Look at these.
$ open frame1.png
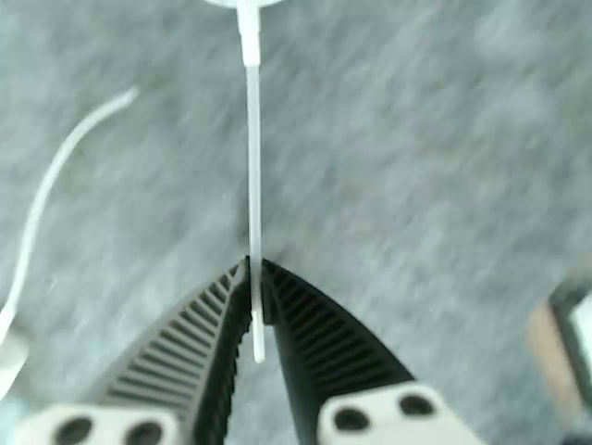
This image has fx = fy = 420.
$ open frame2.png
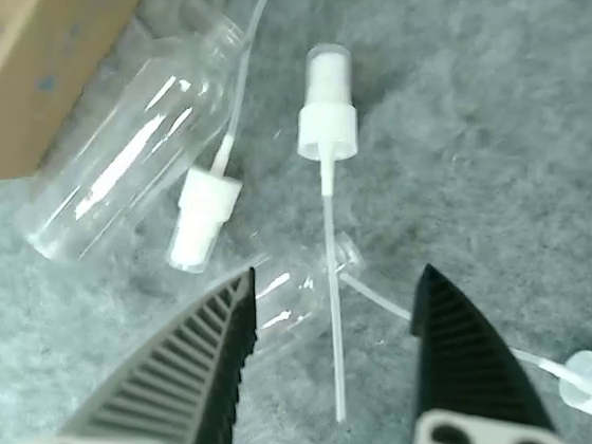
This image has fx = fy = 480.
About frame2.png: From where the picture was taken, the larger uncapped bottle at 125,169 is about 23 cm away.
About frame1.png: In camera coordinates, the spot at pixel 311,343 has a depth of 10 cm.
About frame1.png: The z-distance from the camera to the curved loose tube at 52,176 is 15 cm.
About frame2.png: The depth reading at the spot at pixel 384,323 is 21 cm.
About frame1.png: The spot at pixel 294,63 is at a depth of 14 cm.
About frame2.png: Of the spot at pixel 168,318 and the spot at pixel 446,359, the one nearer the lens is the spot at pixel 446,359.
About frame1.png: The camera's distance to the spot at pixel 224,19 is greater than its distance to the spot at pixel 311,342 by 4 cm.
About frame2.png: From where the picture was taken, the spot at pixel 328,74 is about 19 cm away.
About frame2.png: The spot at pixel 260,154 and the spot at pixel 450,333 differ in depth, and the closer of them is the spot at pixel 450,333.
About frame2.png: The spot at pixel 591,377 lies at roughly 19 cm from the camera.
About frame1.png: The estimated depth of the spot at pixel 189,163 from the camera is 15 cm.
